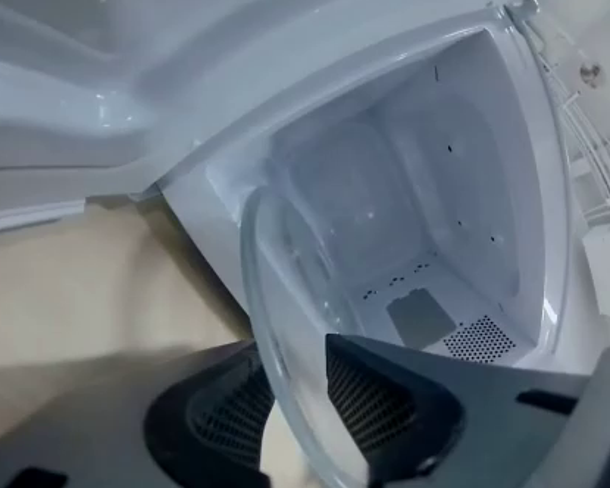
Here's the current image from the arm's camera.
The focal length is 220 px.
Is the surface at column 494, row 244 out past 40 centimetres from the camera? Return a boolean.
False
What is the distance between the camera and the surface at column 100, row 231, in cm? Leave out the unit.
7.9
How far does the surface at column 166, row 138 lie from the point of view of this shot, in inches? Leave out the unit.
2.7
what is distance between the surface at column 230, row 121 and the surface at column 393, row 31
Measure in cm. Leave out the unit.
7.7
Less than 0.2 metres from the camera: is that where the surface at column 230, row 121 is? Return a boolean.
True
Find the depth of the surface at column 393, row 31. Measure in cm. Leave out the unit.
6.3
